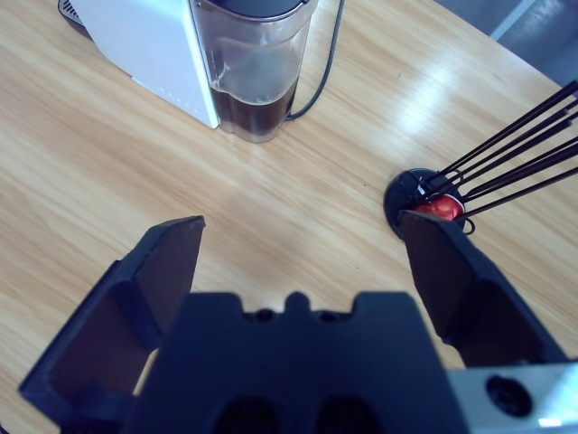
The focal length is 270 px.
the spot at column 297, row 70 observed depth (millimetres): 271
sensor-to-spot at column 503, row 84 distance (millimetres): 430
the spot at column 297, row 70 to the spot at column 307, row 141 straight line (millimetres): 96
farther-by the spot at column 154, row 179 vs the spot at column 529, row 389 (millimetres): 267
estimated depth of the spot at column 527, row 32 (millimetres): 1339
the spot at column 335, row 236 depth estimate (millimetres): 332
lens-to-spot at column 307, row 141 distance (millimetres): 355
